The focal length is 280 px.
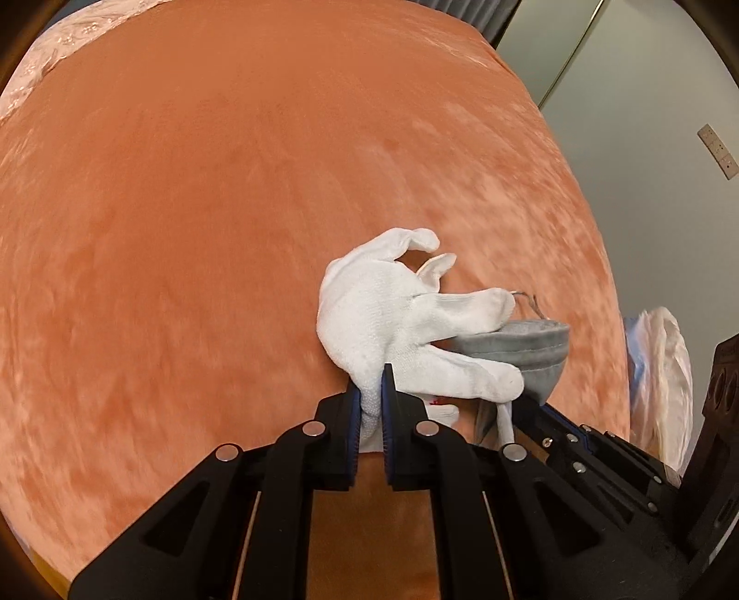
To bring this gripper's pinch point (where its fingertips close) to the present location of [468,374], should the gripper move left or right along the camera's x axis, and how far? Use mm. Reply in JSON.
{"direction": "right", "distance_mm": 45}

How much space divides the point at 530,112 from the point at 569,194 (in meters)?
0.22

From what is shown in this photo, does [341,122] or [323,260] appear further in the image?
[341,122]

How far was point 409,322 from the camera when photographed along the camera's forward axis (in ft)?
0.42

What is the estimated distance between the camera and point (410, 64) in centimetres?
31.0

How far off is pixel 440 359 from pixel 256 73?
1.107 ft

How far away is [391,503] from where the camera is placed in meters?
0.12

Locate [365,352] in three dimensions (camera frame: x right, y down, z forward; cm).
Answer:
(-0.2, 2.1, 11.3)

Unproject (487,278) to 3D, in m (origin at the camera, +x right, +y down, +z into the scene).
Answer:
(0.083, -0.016, 0.190)

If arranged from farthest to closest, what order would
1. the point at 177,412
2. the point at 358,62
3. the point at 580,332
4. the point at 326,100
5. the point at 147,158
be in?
the point at 358,62 → the point at 326,100 → the point at 580,332 → the point at 147,158 → the point at 177,412

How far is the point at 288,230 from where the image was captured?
0.535 feet

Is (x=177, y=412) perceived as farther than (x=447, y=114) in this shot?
No

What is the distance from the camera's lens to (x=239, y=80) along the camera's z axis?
21.2 centimetres

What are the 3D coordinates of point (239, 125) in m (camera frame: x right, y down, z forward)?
(-0.110, -0.146, 0.186)

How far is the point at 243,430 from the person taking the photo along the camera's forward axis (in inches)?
4.60

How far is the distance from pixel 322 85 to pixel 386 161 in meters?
0.14

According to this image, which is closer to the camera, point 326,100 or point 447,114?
point 326,100

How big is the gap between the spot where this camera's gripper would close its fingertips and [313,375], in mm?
29

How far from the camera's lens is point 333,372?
5.52 inches

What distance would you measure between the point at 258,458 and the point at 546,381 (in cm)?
13.9

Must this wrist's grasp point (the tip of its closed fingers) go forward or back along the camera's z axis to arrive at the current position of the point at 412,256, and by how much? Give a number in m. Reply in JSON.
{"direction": "forward", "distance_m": 0.042}

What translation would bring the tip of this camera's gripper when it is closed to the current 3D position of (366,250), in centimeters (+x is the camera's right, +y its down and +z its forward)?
(-0.2, -6.0, 1.4)

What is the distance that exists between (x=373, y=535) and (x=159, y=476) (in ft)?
0.38

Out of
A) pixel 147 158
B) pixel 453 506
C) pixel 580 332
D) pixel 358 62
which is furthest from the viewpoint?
pixel 358 62

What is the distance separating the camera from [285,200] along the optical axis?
0.557ft

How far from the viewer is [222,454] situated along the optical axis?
63mm

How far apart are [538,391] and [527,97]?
0.61m
